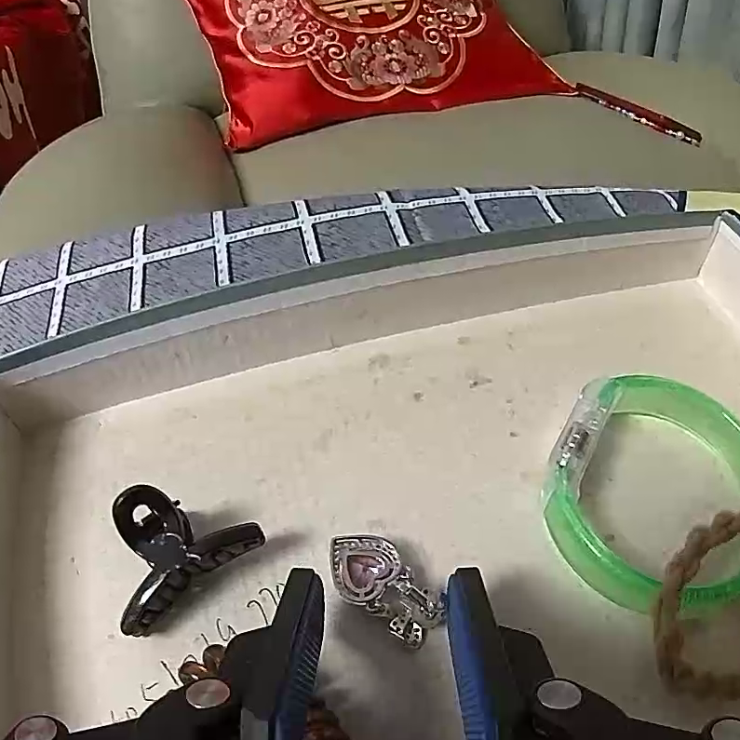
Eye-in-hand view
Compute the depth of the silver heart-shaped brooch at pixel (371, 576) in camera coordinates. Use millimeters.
135mm.
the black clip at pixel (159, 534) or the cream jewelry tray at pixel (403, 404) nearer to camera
The black clip.
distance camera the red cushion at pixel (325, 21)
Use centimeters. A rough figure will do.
52cm.
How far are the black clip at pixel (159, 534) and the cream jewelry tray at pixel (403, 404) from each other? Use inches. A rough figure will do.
3in.
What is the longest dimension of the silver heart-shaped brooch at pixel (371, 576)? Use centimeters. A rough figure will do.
3cm.
